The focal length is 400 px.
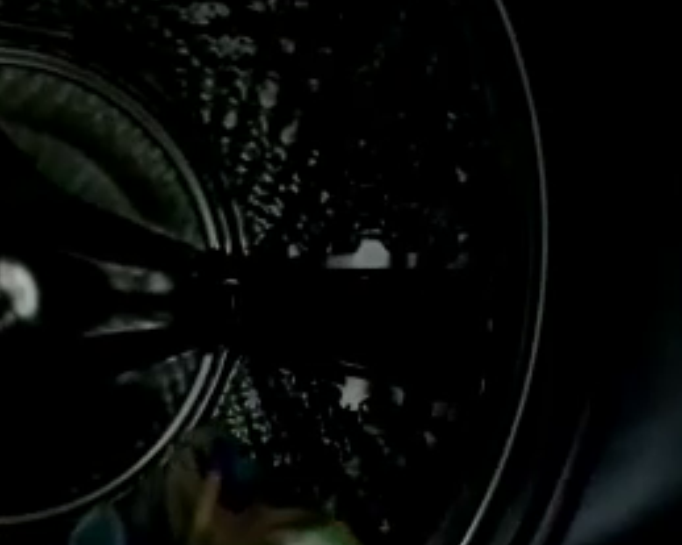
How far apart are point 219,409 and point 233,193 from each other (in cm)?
24.2

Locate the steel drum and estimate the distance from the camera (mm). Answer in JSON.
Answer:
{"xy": [6, 296], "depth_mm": 298}

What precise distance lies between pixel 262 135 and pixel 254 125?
0.012 m

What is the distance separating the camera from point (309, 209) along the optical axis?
0.364 metres

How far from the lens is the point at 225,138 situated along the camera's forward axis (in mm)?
397

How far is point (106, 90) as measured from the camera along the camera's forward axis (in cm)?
36.9

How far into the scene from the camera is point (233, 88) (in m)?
0.348

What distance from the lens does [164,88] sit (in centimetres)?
38.0

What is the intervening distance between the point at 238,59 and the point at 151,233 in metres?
0.186

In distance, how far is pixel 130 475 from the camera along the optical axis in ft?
1.154

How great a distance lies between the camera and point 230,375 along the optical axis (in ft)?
1.423

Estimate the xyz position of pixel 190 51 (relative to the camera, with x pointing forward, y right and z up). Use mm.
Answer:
(330, -113, 197)

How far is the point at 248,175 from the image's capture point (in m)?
0.407

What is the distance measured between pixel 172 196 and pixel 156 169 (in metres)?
0.033

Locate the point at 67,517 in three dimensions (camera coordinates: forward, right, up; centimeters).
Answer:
(28.7, -27.6, -24.3)
